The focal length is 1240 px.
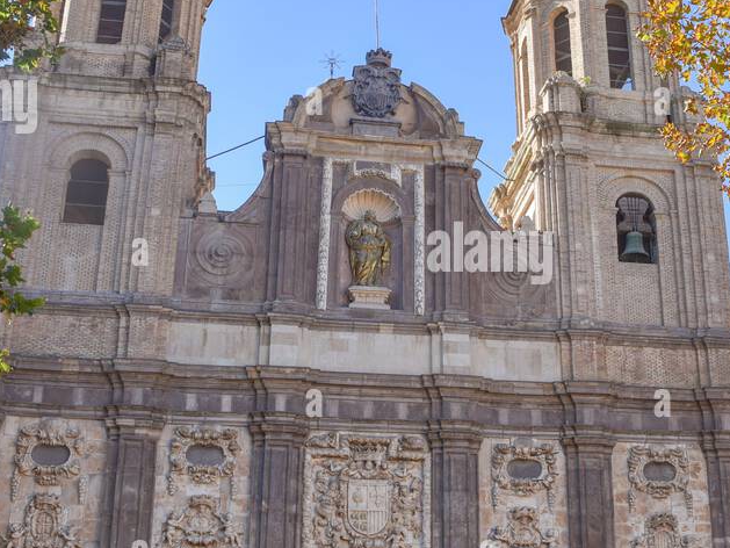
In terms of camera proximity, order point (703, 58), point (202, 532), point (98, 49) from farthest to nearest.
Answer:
point (98, 49) > point (202, 532) > point (703, 58)

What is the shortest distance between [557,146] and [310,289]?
25.7 ft

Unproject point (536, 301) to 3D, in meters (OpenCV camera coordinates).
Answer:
(4.46, 0.71, 31.83)

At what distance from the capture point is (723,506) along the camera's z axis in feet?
95.5

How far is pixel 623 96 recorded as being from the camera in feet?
114

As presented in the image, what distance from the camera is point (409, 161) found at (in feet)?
109

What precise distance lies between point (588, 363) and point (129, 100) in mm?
13749

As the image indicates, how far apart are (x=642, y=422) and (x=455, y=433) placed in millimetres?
4778

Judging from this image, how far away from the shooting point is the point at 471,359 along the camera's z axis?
30.6 meters

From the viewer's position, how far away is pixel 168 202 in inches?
1254

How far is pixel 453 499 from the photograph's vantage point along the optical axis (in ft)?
94.6

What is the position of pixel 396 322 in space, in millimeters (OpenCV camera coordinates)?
(790, 1201, 30822)

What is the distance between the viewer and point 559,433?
29.8 metres

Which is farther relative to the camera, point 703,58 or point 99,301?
point 99,301

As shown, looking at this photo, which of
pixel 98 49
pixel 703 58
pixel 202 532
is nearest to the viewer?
pixel 703 58

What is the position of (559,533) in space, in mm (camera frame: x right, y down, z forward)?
(4602, 6140, 28810)

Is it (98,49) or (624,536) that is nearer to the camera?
(624,536)

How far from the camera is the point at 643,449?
29.9 metres

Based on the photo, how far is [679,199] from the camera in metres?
33.1

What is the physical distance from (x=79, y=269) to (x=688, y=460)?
51.4 feet

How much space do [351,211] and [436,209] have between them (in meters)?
2.26

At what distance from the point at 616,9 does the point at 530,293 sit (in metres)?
9.87
